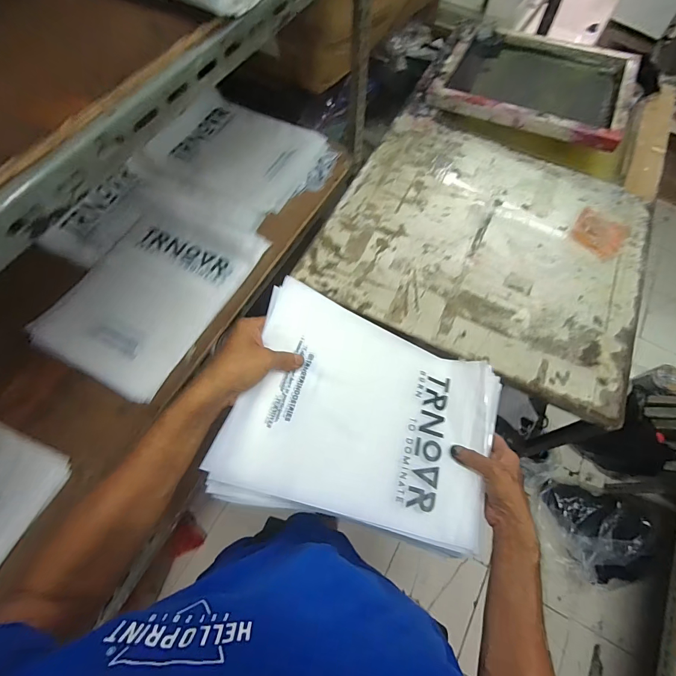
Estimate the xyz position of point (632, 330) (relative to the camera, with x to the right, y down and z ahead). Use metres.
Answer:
(0.612, -0.015, 0.724)

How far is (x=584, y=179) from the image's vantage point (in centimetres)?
89.1

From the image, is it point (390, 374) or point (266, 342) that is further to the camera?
point (390, 374)

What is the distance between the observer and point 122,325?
672mm

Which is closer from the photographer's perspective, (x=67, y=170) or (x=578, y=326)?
(x=67, y=170)

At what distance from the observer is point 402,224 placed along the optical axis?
839 mm

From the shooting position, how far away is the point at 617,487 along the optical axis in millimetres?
1261

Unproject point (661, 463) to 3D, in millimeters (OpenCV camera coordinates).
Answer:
(1059, 410, 1139)

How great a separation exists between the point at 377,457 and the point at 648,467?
4.077ft

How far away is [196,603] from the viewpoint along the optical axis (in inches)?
9.37

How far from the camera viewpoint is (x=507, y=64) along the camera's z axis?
3.507ft

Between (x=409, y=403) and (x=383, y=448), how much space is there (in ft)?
0.248

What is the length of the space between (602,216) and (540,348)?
1.318ft

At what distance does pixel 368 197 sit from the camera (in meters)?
0.868

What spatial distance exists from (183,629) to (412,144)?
3.379 ft

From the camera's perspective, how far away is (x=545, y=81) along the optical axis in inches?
39.25

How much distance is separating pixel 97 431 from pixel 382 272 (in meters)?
0.592

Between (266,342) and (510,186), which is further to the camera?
(510,186)

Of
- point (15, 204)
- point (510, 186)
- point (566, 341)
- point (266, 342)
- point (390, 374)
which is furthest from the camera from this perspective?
point (510, 186)

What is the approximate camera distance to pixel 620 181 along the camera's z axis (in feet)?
2.990

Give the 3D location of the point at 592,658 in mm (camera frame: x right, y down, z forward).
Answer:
(792, 992, 1095)

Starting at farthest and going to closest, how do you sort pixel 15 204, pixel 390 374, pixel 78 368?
pixel 78 368 → pixel 390 374 → pixel 15 204

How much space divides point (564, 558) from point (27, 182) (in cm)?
161.1
